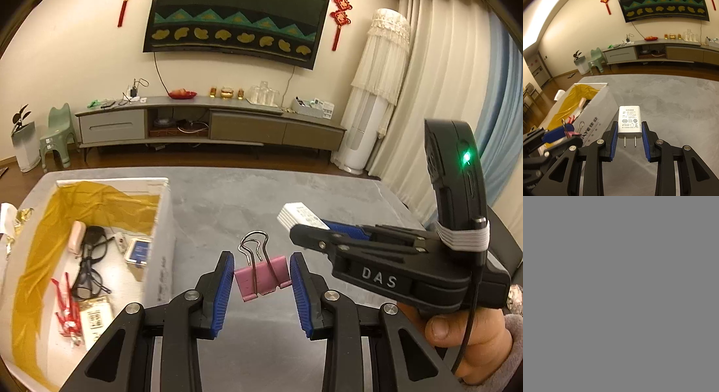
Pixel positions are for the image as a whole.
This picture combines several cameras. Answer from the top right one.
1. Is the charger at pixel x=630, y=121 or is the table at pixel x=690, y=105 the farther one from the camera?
table
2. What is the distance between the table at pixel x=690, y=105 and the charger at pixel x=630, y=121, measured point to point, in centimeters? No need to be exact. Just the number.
28
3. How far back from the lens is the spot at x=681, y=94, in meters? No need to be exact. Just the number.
0.31
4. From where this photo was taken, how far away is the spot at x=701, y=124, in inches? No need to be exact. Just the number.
8
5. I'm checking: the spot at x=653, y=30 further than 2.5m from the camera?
no
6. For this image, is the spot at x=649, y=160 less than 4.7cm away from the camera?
no
